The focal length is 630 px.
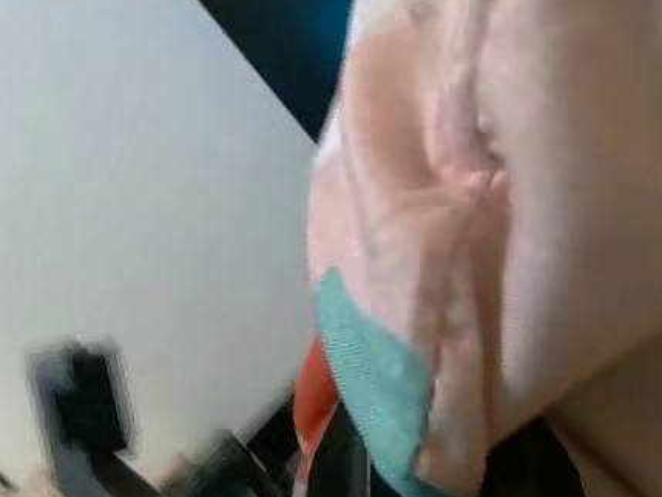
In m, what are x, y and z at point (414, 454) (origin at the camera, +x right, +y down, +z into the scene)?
(0.008, 0.020, 0.060)

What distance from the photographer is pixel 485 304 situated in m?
0.061

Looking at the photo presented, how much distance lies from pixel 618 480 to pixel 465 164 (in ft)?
0.190

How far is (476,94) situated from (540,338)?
0.026 m

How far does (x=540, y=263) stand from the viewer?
0.059 metres

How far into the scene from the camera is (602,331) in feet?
0.205

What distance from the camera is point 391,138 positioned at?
67mm

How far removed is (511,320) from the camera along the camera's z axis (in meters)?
0.060

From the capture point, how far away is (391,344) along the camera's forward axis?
0.196ft

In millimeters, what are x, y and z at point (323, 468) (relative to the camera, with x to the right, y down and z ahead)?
(-1, 24, 69)

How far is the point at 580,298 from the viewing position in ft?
0.198

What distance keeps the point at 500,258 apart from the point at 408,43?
2.7 cm

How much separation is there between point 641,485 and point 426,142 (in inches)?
2.47

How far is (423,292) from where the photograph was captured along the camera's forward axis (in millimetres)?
59

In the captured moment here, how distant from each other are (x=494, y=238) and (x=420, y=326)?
1.1 cm

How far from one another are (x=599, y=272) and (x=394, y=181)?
0.022m

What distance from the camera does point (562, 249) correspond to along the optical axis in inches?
2.32

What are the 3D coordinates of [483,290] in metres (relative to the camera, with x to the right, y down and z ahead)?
(0.015, 0.004, 0.060)
